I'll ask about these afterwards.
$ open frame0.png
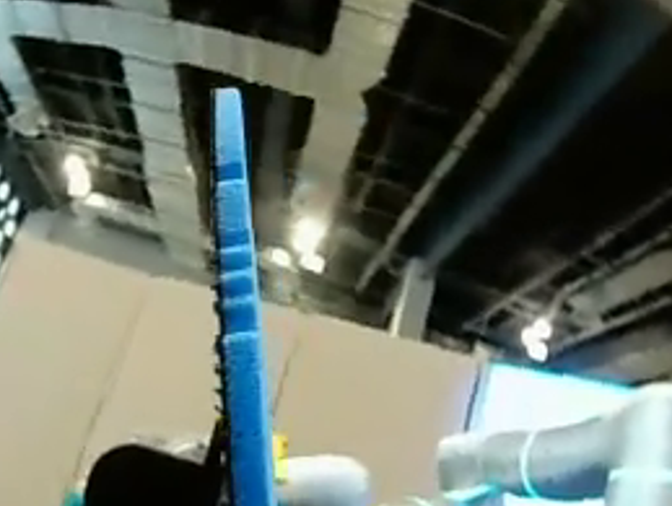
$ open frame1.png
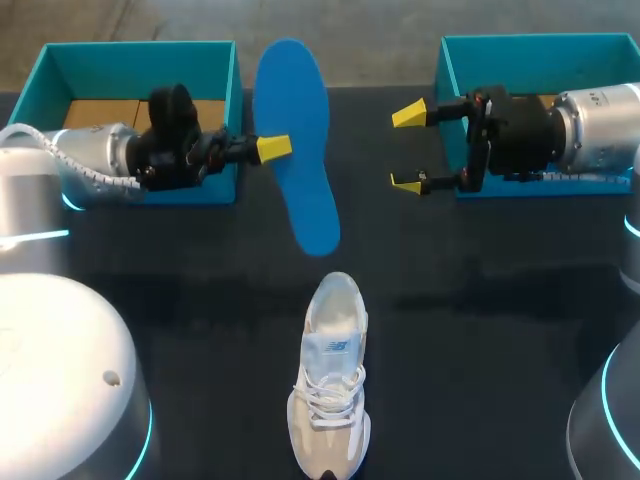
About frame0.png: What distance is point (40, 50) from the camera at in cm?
Around 627 cm.
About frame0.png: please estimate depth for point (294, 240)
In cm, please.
Around 789 cm.
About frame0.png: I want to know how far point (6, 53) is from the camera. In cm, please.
Roughly 594 cm from the viewpoint.
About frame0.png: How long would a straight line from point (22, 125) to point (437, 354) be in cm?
Estimated: 737 cm.
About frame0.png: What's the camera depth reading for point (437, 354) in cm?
It's about 235 cm away.
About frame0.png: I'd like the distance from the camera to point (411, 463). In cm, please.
214 cm.
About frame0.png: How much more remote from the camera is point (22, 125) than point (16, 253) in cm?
Around 456 cm, I think.
